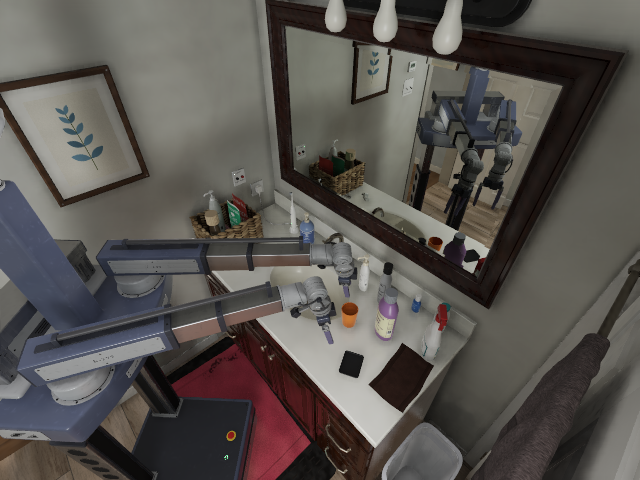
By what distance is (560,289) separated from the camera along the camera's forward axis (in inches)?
41.37

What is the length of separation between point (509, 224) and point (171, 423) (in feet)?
6.129

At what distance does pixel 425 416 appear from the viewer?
79.25 inches

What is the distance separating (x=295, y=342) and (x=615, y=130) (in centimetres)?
121.7

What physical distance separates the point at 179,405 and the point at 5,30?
69.35 inches

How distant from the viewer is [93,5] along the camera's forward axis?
1141mm

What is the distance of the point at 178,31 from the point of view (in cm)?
134.8

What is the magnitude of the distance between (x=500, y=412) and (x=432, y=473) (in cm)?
52.7

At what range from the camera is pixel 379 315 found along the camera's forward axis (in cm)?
134.6

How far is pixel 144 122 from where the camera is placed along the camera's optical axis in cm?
142.7

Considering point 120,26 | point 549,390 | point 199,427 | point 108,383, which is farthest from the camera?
point 199,427

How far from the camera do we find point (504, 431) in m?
0.796

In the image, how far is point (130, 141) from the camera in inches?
55.58

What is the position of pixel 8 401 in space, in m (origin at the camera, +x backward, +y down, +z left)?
(-0.847, 0.405, 0.781)

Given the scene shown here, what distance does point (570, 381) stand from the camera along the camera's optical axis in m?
0.538

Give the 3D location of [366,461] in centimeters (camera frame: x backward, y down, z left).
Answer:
(-135.0, 88.5, -18.6)

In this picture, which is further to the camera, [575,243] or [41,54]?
[41,54]

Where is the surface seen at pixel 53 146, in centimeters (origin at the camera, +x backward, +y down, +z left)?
(-124.6, -34.5, 98.3)

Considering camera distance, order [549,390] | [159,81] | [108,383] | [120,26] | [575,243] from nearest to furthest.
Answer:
[549,390]
[108,383]
[575,243]
[120,26]
[159,81]

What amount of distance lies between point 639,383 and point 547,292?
66.5 cm

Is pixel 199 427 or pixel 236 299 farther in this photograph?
pixel 199 427

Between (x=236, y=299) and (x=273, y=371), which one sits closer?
(x=236, y=299)

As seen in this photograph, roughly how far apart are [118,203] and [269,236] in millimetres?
753
